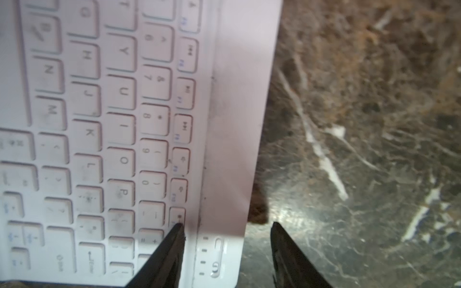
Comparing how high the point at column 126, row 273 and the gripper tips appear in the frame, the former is lower.
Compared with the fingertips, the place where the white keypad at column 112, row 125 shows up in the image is higher.
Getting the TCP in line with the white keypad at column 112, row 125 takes 5.5 centimeters to the left and 5.9 centimeters up.
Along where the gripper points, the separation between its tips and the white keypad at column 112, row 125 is 1.1 centimeters.
